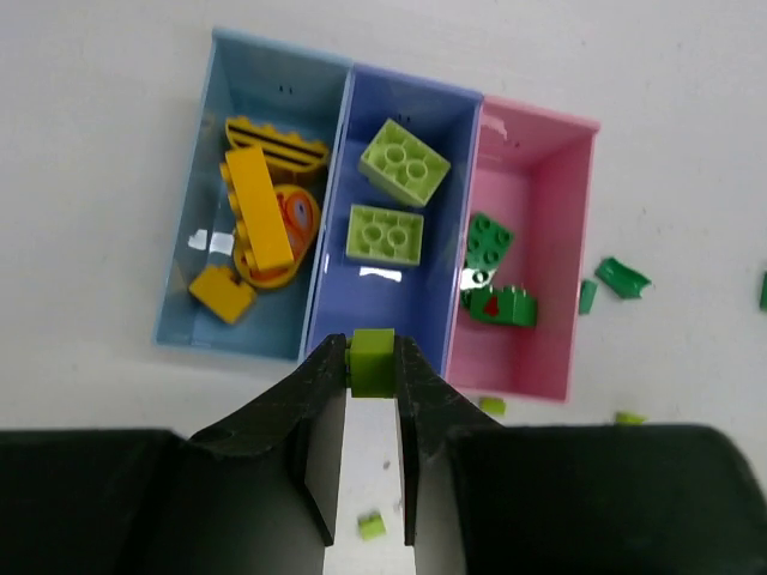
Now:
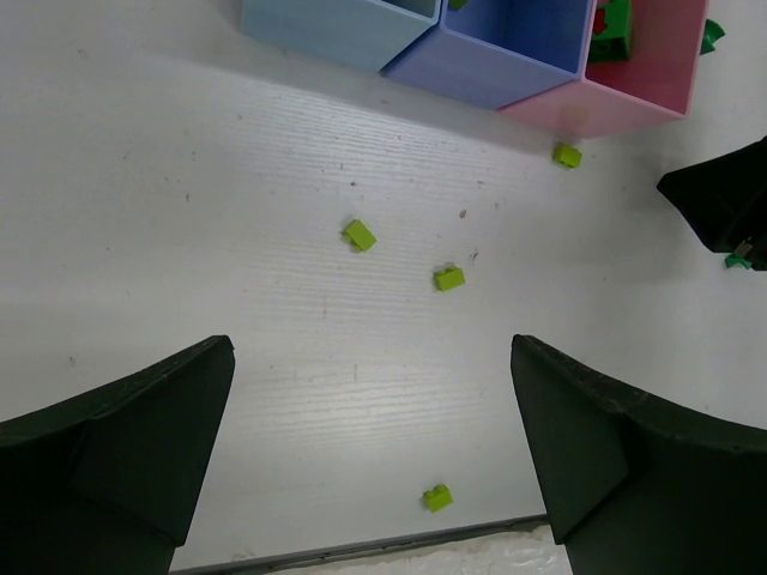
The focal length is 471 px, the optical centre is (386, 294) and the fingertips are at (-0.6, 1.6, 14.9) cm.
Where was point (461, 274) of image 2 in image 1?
[382, 523]
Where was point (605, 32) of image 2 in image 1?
[499, 316]
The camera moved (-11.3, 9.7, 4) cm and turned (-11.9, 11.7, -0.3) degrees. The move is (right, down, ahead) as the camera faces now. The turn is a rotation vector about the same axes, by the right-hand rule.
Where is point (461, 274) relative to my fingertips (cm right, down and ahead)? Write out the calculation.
Match in image 1: (382, 523)
Lens distortion: small
Corrected for the turn = (382, 523) rotated by (11.9, -11.7, 0.3) degrees = (287, 415)
Disparity in x = 287 - 461 = -174 px
Pixels from centre = 287 - 386 = -99 px
Depth = (focal length * move right - pixels from centre * move ahead) / disparity = (471 * (-11.3) - (-99) * 4) / (-174) = (-5322.3 - (-396)) / (-174) = -4926.3 / (-174) = 28.3 cm
Right of the camera = (x - centre x) * depth / focal length = (461 - 386) * 28.3 / 471 = 4.5 cm
Down from the camera = (y - centre y) * depth / focal length = (274 - 294) * 28.3 / 471 = -1.2 cm
Offset = (right, down, depth) - fingertips = (4.5, -1.2, 28.3) - (-0.6, 1.6, 14.9) = (5.1, -2.8, 13.4) cm
Would the fingertips close on that exact spot? no
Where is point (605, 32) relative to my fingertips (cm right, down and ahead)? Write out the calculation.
Match in image 1: (499, 316)
Lens distortion: small
Corrected for the turn = (499, 316) rotated by (11.9, -11.7, 0.3) degrees = (401, 218)
Disparity in x = 401 - 605 = -204 px
Pixels from centre = 401 - 386 = 15 px
Depth = (focal length * move right - pixels from centre * move ahead) / disparity = (471 * (-11.3) - 15 * 4) / (-204) = (-5322.3 - 60) / (-204) = -5382.3 / (-204) = 26.4 cm
Right of the camera ~ 12.5 cm
Down from the camera ~ -14.9 cm
Offset = (right, down, depth) - fingertips = (12.5, -14.9, 26.4) - (-0.6, 1.6, 14.9) = (13.1, -16.5, 11.5) cm
Would the fingertips close on that exact spot? no
